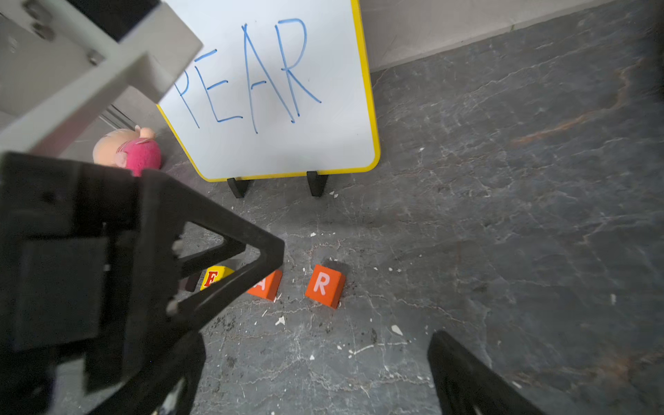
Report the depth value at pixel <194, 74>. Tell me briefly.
Approximately 26.9 cm.
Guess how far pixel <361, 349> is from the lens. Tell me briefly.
About 19.1 cm.
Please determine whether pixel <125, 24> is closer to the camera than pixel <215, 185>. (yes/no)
Yes
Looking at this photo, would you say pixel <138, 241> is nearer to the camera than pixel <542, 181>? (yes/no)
Yes
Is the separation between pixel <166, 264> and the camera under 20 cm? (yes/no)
Yes
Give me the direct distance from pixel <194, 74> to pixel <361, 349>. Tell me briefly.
Approximately 32.1 cm.
